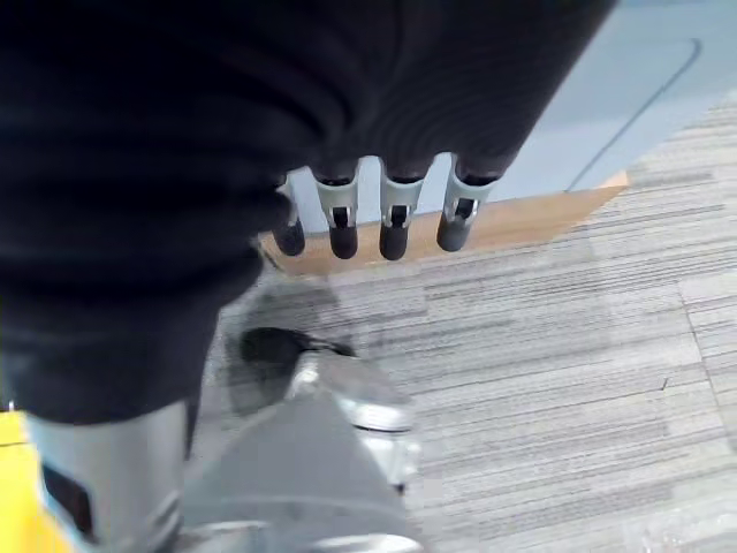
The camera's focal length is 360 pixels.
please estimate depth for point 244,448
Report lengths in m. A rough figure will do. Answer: 0.17 metres
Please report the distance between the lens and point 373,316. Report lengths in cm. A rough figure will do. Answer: 61 centimetres
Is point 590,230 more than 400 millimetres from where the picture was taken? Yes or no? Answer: yes
